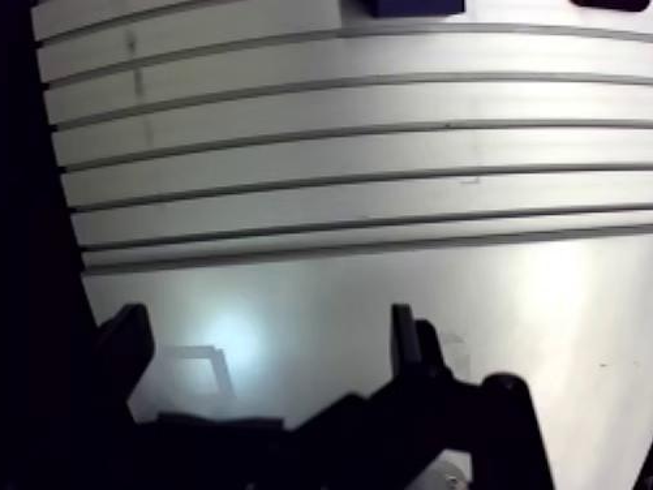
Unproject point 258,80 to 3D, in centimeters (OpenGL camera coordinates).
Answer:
(-6.9, 16.4, -47.8)

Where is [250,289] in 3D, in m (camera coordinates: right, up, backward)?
(-0.085, -0.050, -0.558)

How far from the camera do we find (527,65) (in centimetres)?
45.7

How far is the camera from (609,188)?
1.645ft

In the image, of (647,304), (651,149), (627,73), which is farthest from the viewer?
(647,304)

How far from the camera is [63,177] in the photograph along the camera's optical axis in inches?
20.66

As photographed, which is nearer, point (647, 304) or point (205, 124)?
point (205, 124)

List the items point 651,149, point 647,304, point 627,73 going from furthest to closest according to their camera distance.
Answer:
point 647,304 → point 651,149 → point 627,73

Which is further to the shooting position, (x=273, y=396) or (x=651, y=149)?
(x=273, y=396)

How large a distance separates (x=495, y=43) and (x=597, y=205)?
220mm

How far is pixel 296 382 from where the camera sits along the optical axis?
607mm

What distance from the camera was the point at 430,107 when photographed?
18.94 inches

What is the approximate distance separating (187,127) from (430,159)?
25.5cm

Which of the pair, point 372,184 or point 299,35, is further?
point 372,184

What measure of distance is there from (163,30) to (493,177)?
377mm

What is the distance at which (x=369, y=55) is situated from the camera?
0.464 meters

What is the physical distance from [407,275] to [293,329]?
146 millimetres

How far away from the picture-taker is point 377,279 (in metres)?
0.547

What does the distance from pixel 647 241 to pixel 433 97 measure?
0.316 metres

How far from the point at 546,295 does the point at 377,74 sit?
0.320 m

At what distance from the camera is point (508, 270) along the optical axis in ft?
1.768

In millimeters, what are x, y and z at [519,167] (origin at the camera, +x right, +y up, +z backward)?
(205, 84, -503)

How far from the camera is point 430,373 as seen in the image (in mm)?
118
